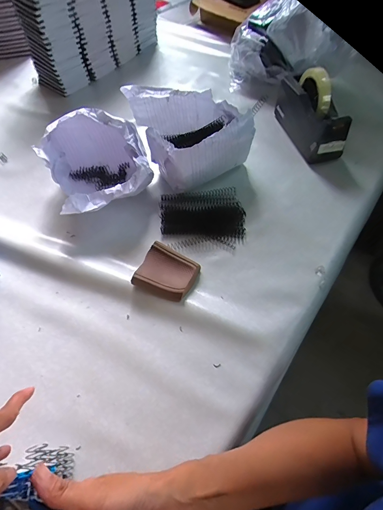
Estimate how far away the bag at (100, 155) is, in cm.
54.3
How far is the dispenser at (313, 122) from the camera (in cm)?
60.1
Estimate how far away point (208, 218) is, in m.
0.522
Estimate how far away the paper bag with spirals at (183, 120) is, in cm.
57.3
